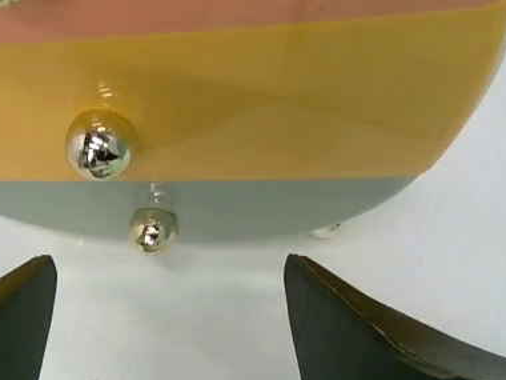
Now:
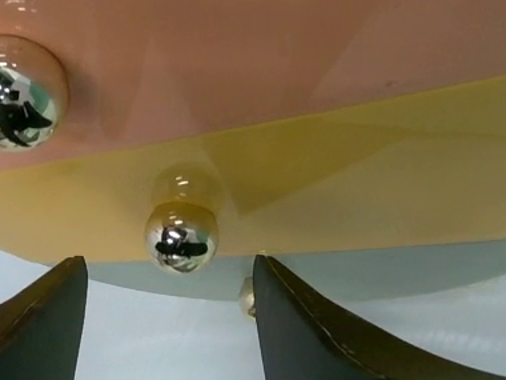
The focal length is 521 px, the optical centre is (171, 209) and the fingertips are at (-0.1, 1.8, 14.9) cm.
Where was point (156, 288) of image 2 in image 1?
[33, 218]
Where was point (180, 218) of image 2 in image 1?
[103, 125]
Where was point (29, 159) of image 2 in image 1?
out of view
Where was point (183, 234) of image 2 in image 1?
[105, 140]
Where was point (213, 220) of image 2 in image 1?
[133, 133]
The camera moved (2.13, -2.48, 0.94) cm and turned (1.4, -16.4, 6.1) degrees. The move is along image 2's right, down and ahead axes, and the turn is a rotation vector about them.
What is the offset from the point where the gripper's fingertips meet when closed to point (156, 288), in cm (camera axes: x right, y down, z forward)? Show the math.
In image 1: (33, 218)
Lens distortion: small
With the camera's turn undone = (33, 218) rotated by (-1.4, 16.4, -6.1) degrees = (187, 237)
Parallax in y = 237 - 288 = -51 px
Pixels from centre = 237 - 209 = 28 px
Depth = (focal length * move down - pixels from centre * move ahead) / parallax = (521 * (-2.48) - 28 * 0.94) / (-51) = (-1292.08 - 26.32) / (-51) = -1318.4 / (-51) = 25.9 cm
Right of the camera = (x - centre x) * depth / focal length = (156 - 171) * 25.9 / 521 = -0.7 cm
Down from the camera = (y - centre y) * depth / focal length = (288 - 209) * 25.9 / 521 = 3.9 cm
From the fingertips = (right, down, depth) - fingertips = (-0.7, 3.9, 25.9) - (-0.1, 1.8, 14.9) = (-0.6, 2.1, 11.0) cm
Between the fingers? no
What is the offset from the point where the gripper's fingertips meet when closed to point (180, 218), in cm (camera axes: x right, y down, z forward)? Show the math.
In image 1: (103, 125)
Lens distortion: small
With the camera's turn undone = (103, 125) rotated by (-1.4, 16.4, -6.1) degrees = (245, 138)
Parallax in y = 138 - 218 = -80 px
Pixels from centre = 138 - 209 = -71 px
Depth = (focal length * move down - pixels from centre * move ahead) / parallax = (521 * (-2.48) - (-71) * 0.94) / (-80) = (-1292.08 - (-66.74)) / (-80) = -1225.34 / (-80) = 15.3 cm
Right of the camera = (x - centre x) * depth / focal length = (180 - 171) * 15.3 / 521 = 0.3 cm
Down from the camera = (y - centre y) * depth / focal length = (218 - 209) * 15.3 / 521 = 0.3 cm
From the fingertips = (right, down, depth) - fingertips = (0.3, 0.3, 15.3) - (-0.1, 1.8, 14.9) = (0.4, -1.5, 0.4) cm
Between the fingers? maybe
